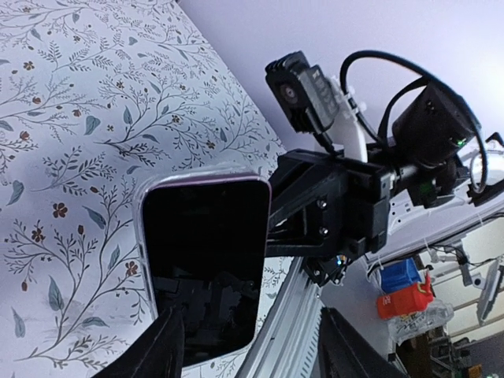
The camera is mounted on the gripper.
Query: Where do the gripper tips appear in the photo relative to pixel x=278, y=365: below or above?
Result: Above
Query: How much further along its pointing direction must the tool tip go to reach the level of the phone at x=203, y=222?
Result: 5 centimeters
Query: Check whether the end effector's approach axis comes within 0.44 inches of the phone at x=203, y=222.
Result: No
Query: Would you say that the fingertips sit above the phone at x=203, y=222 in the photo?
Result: No
